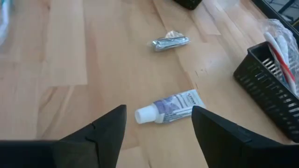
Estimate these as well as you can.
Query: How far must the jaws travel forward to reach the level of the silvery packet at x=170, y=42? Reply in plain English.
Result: Only counting the approach direction, the silvery packet at x=170, y=42 is forward of the fingertip plane by 154 millimetres.
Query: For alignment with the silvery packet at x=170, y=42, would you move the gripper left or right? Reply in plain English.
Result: To grasp the silvery packet at x=170, y=42, the jaws have to slide right.
